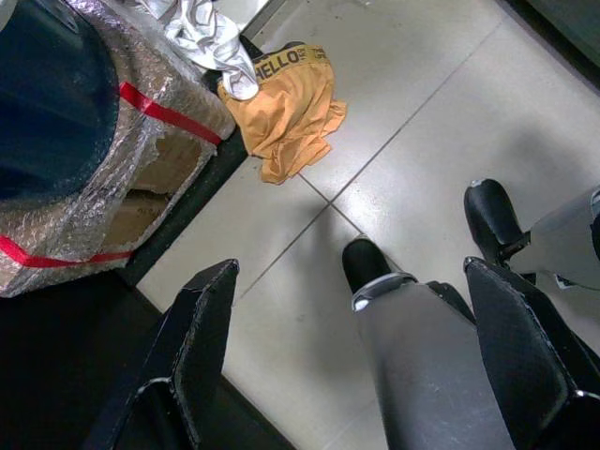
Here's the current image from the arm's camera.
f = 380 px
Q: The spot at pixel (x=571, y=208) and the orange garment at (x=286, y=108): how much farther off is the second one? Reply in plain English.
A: In this image, the orange garment at (x=286, y=108) is behind the spot at pixel (x=571, y=208) by roughly 21.5 centimetres.
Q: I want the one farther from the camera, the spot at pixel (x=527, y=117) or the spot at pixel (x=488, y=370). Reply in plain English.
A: Of the spot at pixel (x=527, y=117) and the spot at pixel (x=488, y=370), the more remote from the camera is the spot at pixel (x=527, y=117).
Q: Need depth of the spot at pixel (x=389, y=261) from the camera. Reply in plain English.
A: From the look of it, the spot at pixel (x=389, y=261) is 63.4 centimetres from the camera.
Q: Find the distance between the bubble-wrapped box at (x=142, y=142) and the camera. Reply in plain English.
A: The distance from the camera to the bubble-wrapped box at (x=142, y=142) is 40.4 centimetres.
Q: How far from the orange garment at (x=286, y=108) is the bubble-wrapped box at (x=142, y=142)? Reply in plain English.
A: The distance separating the bubble-wrapped box at (x=142, y=142) and the orange garment at (x=286, y=108) is roughly 23.7 centimetres.
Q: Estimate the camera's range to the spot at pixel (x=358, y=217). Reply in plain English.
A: In camera coordinates, the spot at pixel (x=358, y=217) has a depth of 63.2 centimetres.
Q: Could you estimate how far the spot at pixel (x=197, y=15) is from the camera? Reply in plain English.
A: The z-distance from the camera to the spot at pixel (x=197, y=15) is 54.1 centimetres.
